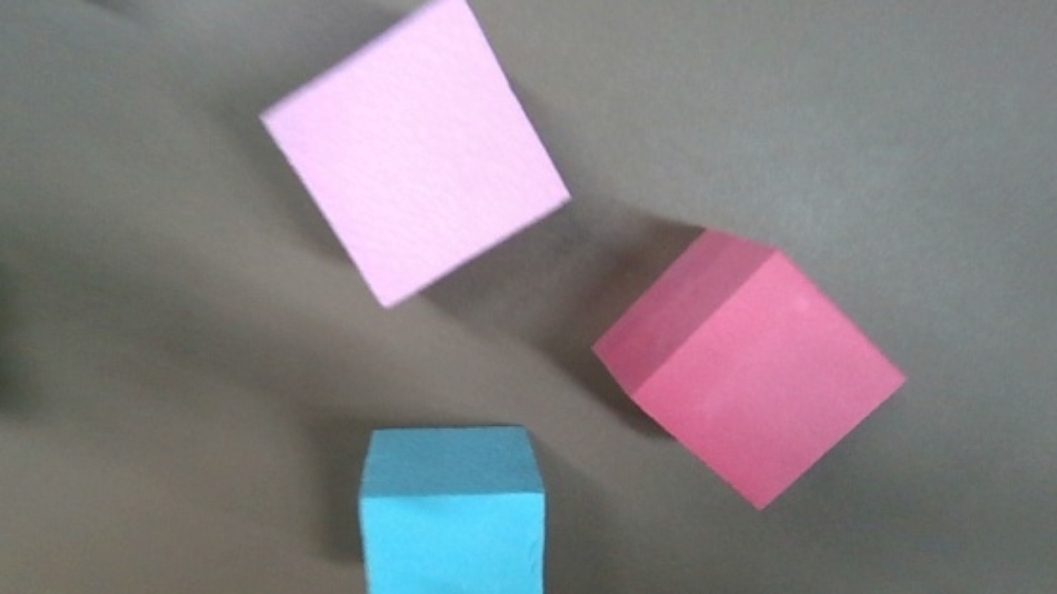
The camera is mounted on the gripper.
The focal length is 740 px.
If the image is covered over from the bottom upward, is the pink block located at (416,151) hidden before the sky-blue block located at (450,497)?
Answer: No.
If the photo is revealed on screen with an upward wipe, which of the pink block located at (416,151) or the sky-blue block located at (450,497) shows up first?
Answer: The sky-blue block.
